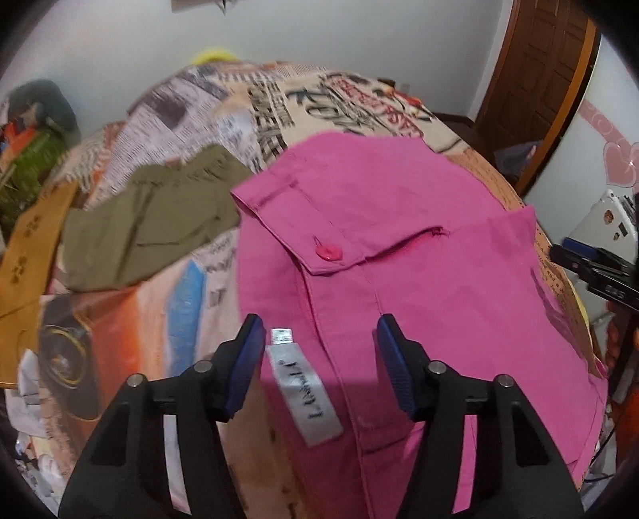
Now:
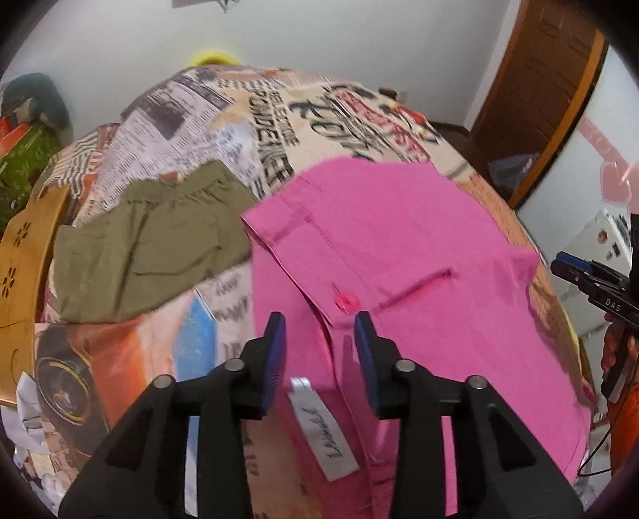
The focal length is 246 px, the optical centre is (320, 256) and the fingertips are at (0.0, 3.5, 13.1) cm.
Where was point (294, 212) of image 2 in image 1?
[279, 180]
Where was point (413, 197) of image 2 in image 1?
[401, 163]
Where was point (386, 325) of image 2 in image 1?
[371, 276]
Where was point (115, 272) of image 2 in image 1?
[119, 245]
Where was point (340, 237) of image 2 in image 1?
[324, 199]
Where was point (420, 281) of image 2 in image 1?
[408, 237]
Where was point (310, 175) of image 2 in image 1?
[297, 148]
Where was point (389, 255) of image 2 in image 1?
[375, 213]
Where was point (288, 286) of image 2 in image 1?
[271, 242]
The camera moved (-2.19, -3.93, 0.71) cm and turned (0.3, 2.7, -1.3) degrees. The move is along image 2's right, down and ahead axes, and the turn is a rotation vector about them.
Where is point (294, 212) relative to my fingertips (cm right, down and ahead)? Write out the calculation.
Match in image 1: (279, 180)
Lens distortion: too large to triangulate
Depth ≈ 22.4 cm
Right of the camera = (x − centre x) × depth / focal length = (294 − 320) × 22.4 / 246 = -2.4 cm
Down from the camera = (y − centre y) × depth / focal length = (212 − 256) × 22.4 / 246 = -4.0 cm
Offset = (right, down, depth) − fingertips = (-2.4, -4.0, 22.4) − (0.0, 3.5, 13.1) = (-2.4, -7.5, 9.3) cm
Would closing now pinch that exact spot? no
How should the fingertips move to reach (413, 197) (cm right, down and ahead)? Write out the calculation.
Match in image 1: (401, 163)
Lens distortion: too large to triangulate
Depth ≈ 26.7 cm
Right of the camera ≈ 10.9 cm
Down from the camera ≈ -6.9 cm
Offset = (right, down, depth) − fingertips = (10.9, -6.9, 26.7) − (0.0, 3.5, 13.1) = (10.9, -10.4, 13.6) cm
Would closing now pinch that exact spot? no
